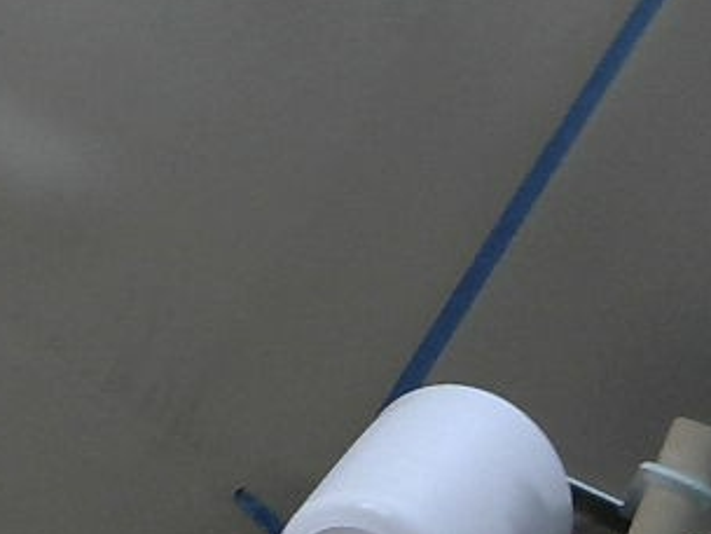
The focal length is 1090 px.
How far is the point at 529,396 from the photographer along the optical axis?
46.5cm

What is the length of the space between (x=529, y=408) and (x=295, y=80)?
19.0 centimetres

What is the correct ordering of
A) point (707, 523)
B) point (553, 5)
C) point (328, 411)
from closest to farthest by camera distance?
point (707, 523), point (328, 411), point (553, 5)

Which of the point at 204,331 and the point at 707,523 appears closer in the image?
the point at 707,523

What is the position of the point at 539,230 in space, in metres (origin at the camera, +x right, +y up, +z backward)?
(0.081, 0.016, -0.484)

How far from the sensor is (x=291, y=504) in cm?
46.9

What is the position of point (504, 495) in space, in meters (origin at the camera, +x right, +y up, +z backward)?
(0.044, -0.067, -0.331)

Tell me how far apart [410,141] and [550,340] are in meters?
0.111

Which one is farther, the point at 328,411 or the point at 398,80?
the point at 398,80

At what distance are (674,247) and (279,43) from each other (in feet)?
0.688

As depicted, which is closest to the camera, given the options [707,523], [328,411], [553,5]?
[707,523]

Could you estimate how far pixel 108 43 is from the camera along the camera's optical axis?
54.8 cm

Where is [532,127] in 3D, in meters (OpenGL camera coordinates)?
(0.081, 0.064, -0.498)

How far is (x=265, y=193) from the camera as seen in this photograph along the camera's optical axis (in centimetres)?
51.0

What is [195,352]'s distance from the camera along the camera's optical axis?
19.45 inches

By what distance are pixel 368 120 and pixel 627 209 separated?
125 mm

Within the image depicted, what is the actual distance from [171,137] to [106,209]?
0.155 feet

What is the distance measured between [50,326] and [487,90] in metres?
0.233

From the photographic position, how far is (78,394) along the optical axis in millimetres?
499

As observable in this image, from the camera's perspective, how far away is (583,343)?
467 mm

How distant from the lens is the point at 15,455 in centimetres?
49.5

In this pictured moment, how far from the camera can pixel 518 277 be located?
47.9 cm
